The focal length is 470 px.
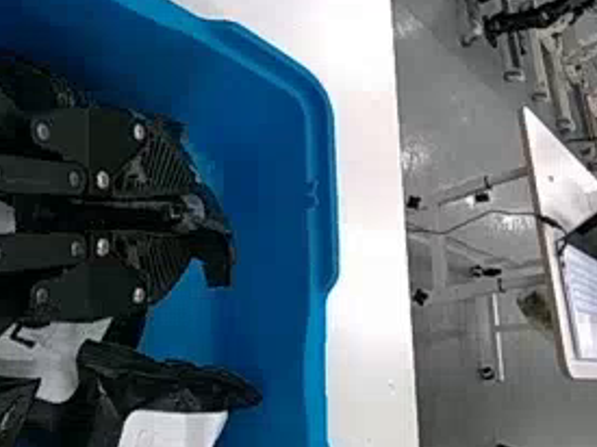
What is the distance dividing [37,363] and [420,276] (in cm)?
176.7

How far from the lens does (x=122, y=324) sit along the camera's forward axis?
23.1cm

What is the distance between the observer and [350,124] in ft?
1.37

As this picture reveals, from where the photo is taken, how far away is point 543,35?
13.148ft

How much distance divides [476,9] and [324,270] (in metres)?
3.10

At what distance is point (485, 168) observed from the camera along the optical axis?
2567 millimetres

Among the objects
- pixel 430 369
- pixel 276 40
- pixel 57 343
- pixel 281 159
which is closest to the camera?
pixel 57 343

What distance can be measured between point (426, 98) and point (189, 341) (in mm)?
2191

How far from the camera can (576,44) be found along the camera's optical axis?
454.2 centimetres

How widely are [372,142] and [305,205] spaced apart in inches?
8.05

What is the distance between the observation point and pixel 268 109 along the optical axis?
270mm

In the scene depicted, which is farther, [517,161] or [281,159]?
[517,161]

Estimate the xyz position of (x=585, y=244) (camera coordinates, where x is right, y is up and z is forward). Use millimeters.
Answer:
(647, -47, 1005)

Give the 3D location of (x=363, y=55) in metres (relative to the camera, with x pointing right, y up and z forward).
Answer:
(0.065, 0.167, 0.459)

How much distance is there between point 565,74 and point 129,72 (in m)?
5.02

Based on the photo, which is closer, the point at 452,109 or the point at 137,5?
the point at 137,5

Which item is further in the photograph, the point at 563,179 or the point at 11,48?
the point at 563,179

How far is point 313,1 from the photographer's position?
42.0 cm

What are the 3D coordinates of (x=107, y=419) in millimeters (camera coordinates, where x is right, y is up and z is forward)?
(-70, -72, 181)

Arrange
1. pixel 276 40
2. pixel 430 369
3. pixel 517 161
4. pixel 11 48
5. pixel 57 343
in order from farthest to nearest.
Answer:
pixel 517 161, pixel 430 369, pixel 276 40, pixel 11 48, pixel 57 343

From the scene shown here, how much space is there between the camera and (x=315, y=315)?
23.7cm

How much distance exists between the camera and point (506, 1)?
3.23 m

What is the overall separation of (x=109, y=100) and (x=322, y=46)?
0.22 meters
